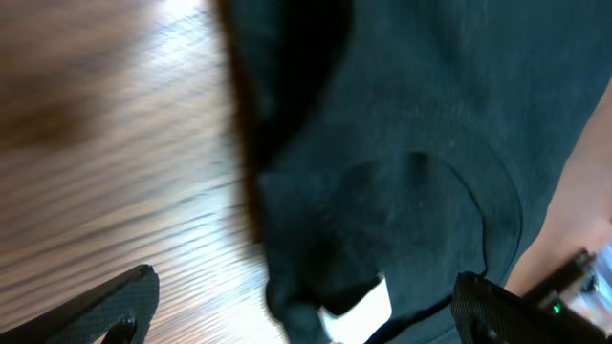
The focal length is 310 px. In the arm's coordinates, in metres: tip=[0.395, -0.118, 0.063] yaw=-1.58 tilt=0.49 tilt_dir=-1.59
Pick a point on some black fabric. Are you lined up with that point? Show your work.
Black fabric: pixel (368, 70)
Going straight down, the gripper lands at: (236, 183)
Gap right in the image ≈ 0.059 m
Gap up in the image ≈ 0.053 m
Image right, in the arm's axes = (cos(yaw), sin(yaw)) = (cos(-1.58), sin(-1.58)) = (-0.009, -1.000)
Image up, in the arm's axes = (-sin(yaw), cos(yaw)) = (1.000, -0.009)
Move = gap right × image right + gap up × image up = 0.059 × (-0.009, -1.000) + 0.053 × (1.000, -0.009) = (0.052, -0.059) m
Goal = tip + move = (0.395, -0.118) + (0.052, -0.059) = (0.447, -0.177) m
Distance to move = √(0.052² + (-0.059)²) = 0.079 m
Lined up (within 0.02 m)? 0.079 ≥ 0.02, so no
